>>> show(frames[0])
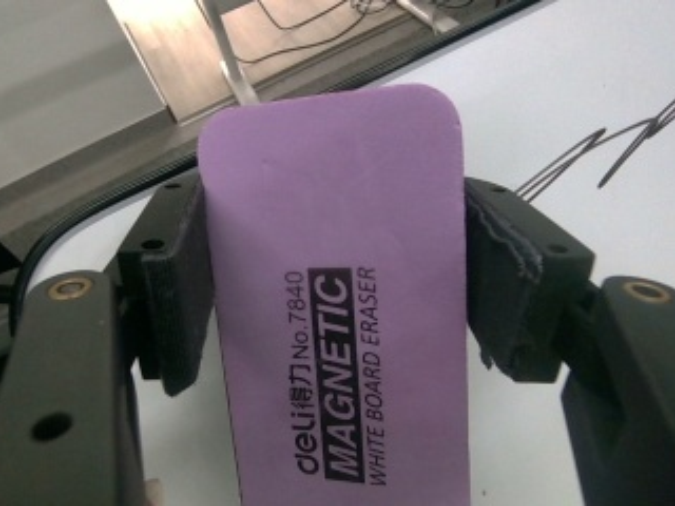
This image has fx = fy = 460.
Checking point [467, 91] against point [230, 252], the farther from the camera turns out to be point [467, 91].
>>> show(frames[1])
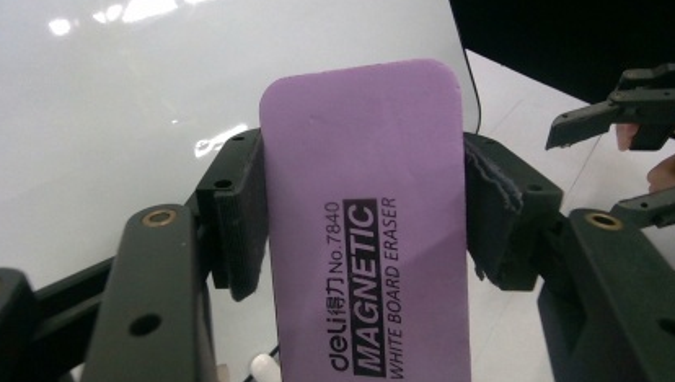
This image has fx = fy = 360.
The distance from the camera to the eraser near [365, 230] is 0.09 meters.
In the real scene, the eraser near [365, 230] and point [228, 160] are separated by 0.04 meters, point to point.
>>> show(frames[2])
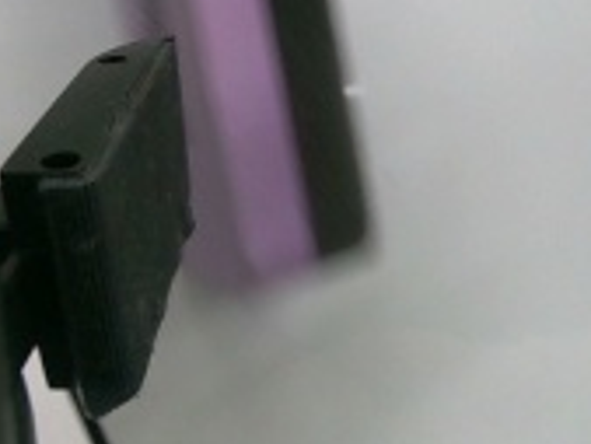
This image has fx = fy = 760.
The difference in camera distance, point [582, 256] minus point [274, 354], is 0.04 meters.
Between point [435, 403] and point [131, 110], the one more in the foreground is point [131, 110].
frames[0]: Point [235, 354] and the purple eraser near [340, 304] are 0.03 meters apart.
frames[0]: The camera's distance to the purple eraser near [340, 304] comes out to 0.09 meters.
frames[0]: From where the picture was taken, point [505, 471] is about 0.15 meters away.
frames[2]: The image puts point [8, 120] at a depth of 0.17 meters.
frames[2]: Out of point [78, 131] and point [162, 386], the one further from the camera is point [162, 386].
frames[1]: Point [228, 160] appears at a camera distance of 0.09 meters.
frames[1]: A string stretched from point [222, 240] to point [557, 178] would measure 0.36 meters.
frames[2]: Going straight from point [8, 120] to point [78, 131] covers 0.09 meters.
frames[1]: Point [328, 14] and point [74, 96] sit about 0.14 meters from each other.
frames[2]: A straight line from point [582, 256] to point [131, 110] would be 0.18 meters long.
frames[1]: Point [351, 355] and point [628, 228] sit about 0.07 meters from each other.
